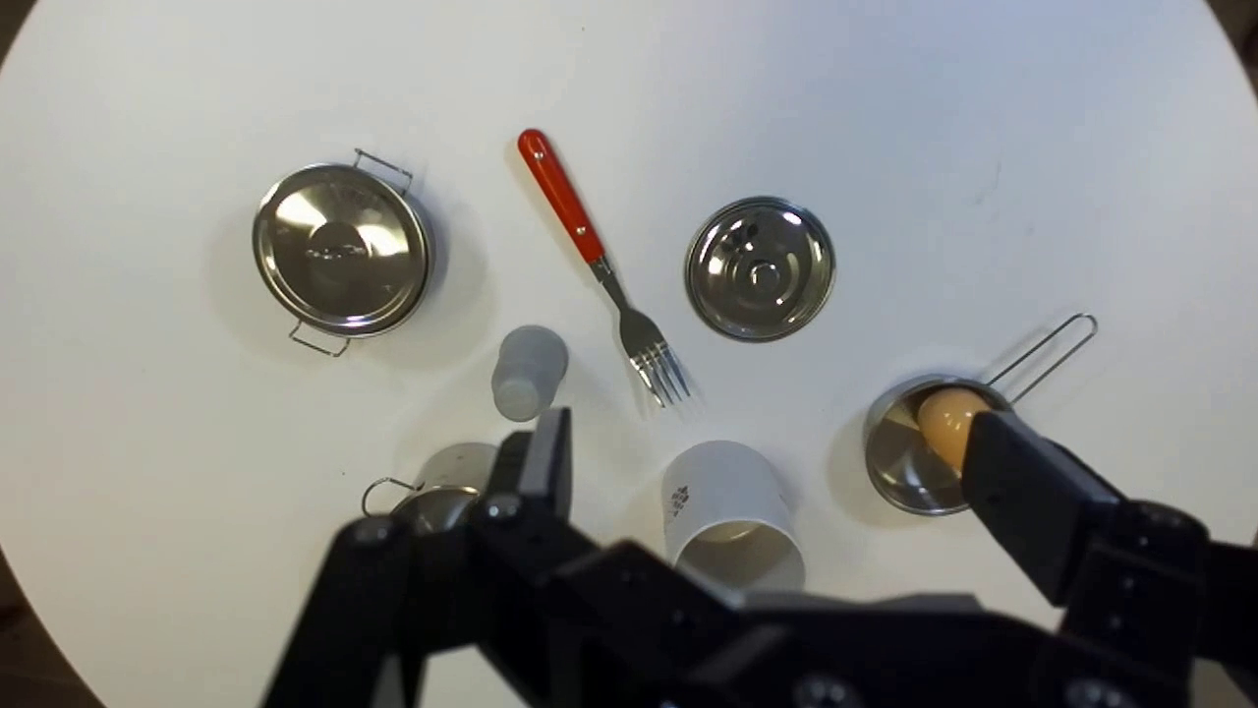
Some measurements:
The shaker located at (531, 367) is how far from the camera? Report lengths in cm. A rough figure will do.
Depth: 41 cm.

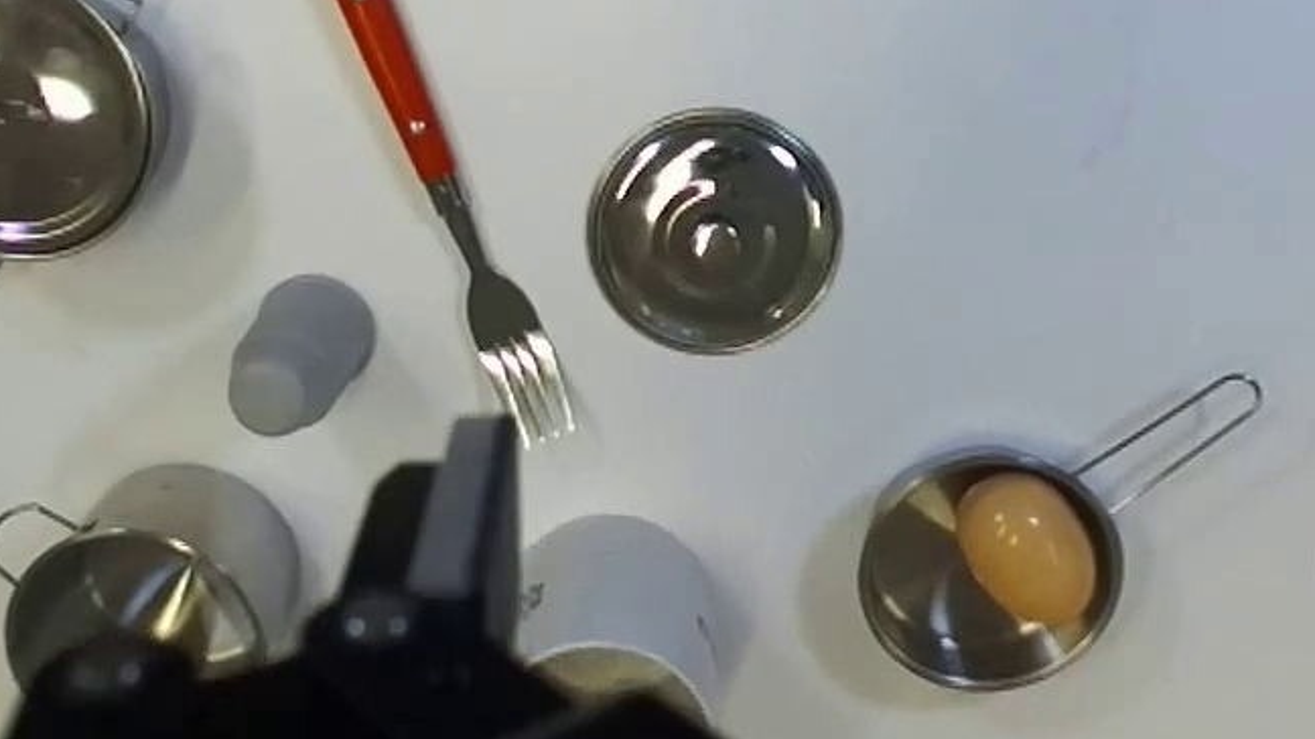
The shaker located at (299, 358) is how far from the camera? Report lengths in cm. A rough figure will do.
Depth: 50 cm.

